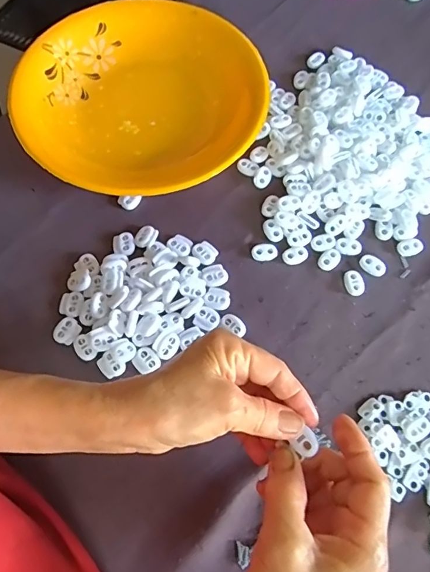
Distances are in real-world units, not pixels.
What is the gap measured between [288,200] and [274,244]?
0.046 m

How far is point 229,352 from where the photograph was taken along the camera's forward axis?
0.268 meters

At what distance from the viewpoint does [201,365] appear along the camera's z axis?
0.843 ft

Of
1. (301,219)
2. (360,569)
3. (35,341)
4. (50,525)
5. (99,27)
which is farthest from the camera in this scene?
(99,27)

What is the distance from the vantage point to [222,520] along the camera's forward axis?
1.067ft

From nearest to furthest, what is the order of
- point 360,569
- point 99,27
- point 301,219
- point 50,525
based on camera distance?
1. point 360,569
2. point 50,525
3. point 301,219
4. point 99,27

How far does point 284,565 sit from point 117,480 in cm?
14.5

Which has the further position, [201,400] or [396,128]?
[396,128]

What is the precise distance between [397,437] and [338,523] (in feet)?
0.378

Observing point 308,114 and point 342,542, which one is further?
point 308,114

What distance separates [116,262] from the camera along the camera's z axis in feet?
1.257

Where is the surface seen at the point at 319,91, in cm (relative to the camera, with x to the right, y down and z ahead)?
(10.8, -20.2, 46.0)

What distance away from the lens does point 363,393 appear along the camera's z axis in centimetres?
36.5

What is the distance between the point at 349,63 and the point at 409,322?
293mm

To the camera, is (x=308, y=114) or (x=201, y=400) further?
(x=308, y=114)

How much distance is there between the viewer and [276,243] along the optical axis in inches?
16.05

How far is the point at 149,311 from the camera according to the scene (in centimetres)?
36.9

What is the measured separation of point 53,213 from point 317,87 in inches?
11.67

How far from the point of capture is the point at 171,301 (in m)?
0.375

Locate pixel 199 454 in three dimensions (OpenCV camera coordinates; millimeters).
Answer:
(-12, 126, 345)

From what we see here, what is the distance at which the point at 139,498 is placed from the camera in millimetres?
331

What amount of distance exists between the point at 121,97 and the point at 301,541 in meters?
0.423

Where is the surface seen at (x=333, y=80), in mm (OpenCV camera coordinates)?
(127, -220, 474)
